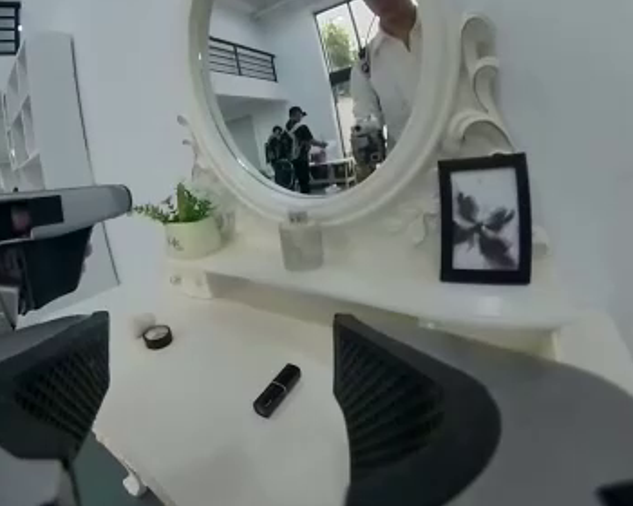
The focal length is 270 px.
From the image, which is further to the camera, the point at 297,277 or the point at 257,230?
the point at 257,230

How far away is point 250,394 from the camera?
34.0 centimetres

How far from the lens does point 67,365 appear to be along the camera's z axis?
5.2cm

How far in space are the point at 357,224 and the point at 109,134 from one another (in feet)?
3.41

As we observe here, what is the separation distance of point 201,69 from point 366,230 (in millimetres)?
491

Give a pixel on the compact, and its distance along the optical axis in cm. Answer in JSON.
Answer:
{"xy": [158, 337], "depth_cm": 41.1}

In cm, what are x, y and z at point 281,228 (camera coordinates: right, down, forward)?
(-5.5, -3.8, 44.2)

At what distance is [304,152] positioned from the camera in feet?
1.61

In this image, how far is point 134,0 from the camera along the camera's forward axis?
1.604ft

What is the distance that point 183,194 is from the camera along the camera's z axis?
0.50 metres

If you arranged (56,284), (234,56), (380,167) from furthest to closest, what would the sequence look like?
(234,56) > (380,167) > (56,284)

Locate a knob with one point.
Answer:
(131,483)

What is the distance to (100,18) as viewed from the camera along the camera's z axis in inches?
23.12

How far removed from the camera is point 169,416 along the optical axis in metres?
0.29

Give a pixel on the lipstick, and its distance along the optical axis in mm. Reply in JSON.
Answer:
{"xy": [277, 387], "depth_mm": 330}

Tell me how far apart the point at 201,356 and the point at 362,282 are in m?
0.26

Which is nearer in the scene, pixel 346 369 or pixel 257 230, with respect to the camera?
pixel 346 369

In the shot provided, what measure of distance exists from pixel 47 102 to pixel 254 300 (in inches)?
54.31

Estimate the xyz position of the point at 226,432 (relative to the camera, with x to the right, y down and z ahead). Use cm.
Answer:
(-8.5, 20.9, 28.6)

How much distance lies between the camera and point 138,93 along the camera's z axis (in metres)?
0.64
